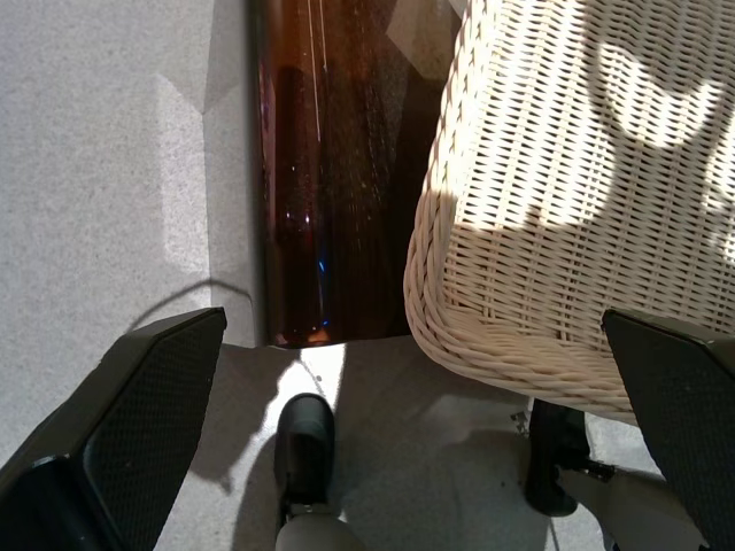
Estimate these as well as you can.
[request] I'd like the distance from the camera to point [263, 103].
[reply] 9.1 inches
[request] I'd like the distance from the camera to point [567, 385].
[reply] 7.6 inches
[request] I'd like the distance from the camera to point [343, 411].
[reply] 21.4 inches
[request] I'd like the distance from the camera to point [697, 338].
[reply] 3.3 inches
